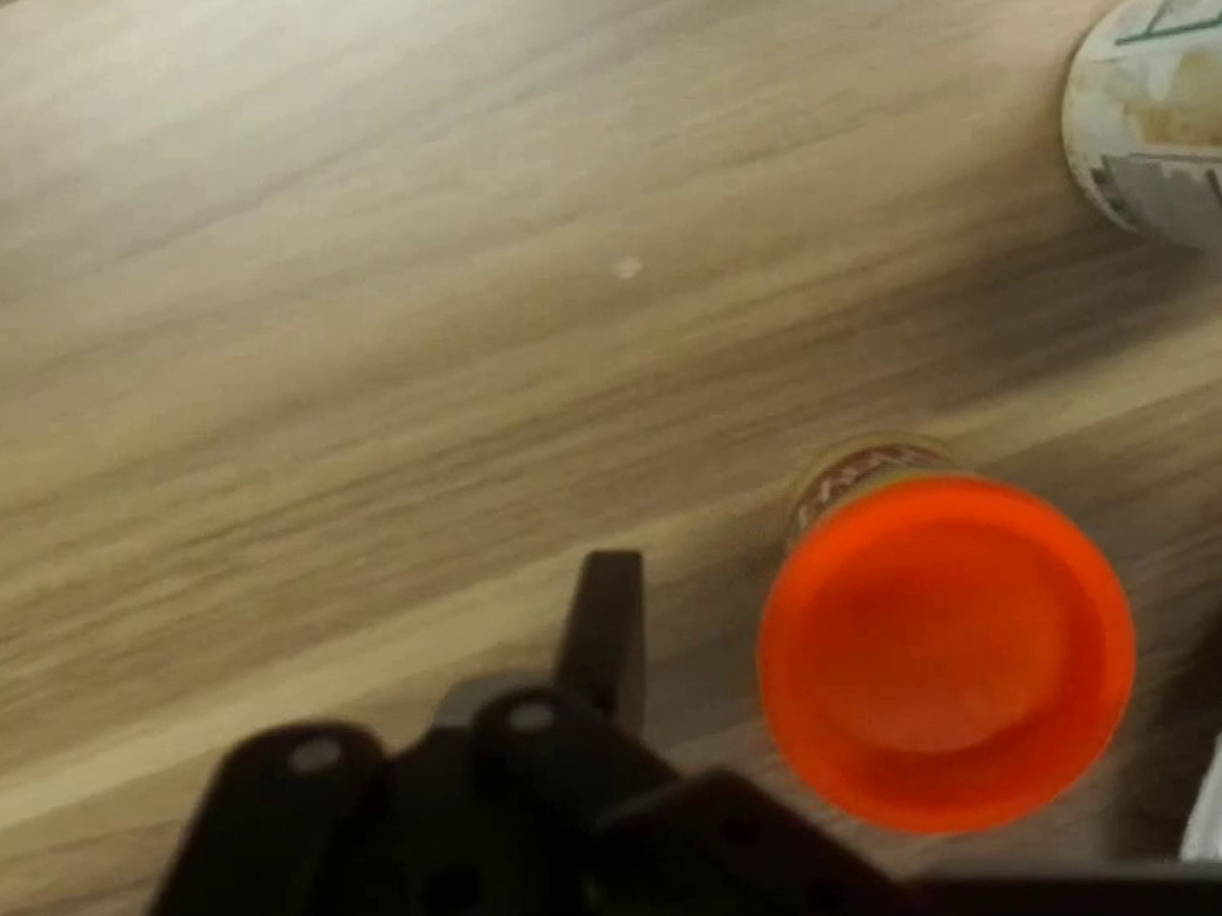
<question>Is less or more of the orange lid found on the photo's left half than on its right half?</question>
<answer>less</answer>
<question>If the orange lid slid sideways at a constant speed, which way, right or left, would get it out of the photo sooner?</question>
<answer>right</answer>
